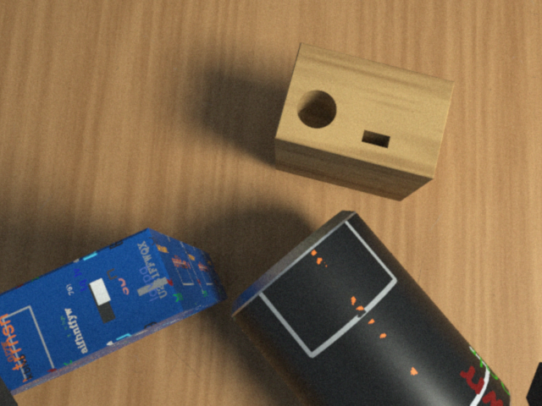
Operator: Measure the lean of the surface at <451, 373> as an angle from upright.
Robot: 61 degrees
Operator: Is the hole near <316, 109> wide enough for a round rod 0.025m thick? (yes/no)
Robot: No
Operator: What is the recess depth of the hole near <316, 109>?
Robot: 0.020m
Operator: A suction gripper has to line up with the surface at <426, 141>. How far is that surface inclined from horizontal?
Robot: 0 degrees
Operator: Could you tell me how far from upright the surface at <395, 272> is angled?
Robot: 37 degrees
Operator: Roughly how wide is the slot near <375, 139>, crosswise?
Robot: 0.005m
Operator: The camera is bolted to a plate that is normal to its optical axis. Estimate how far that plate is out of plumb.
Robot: 81 degrees
